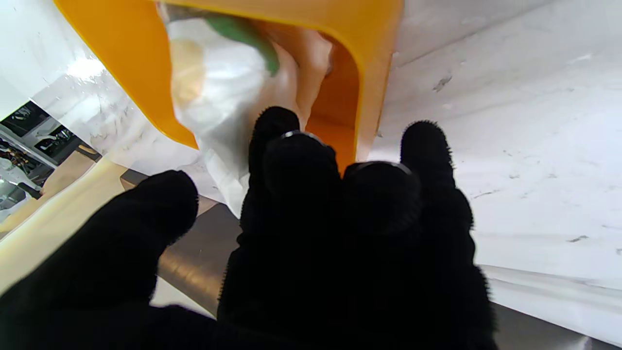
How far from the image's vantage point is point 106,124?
47.7 centimetres

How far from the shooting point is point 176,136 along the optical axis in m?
0.207

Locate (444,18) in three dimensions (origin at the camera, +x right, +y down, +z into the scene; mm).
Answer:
(60, -70, 115)

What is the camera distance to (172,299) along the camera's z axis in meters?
0.448

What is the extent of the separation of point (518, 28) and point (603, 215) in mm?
136

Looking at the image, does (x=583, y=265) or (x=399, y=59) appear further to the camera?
(x=583, y=265)

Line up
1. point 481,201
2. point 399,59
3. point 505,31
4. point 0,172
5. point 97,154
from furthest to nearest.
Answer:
point 0,172, point 97,154, point 481,201, point 399,59, point 505,31

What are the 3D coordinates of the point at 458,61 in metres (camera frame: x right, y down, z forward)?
(0.072, -0.057, 0.126)

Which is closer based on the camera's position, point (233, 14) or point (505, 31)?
point (233, 14)

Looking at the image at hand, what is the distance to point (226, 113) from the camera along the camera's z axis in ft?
0.317

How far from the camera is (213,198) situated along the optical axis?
1.832ft

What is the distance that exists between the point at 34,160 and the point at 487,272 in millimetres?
3102

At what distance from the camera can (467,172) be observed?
181 millimetres

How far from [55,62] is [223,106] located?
424mm

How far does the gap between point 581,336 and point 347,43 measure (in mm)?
445

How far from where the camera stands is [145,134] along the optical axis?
42.2 centimetres

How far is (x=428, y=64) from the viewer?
134 mm

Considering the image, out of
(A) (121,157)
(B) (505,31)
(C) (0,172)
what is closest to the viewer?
(B) (505,31)

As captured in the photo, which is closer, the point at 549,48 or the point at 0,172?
the point at 549,48

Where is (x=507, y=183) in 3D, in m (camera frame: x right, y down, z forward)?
(0.130, 0.003, 0.173)

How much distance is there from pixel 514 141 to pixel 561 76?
41mm

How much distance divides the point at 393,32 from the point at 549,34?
60mm

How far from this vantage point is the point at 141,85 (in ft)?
0.604
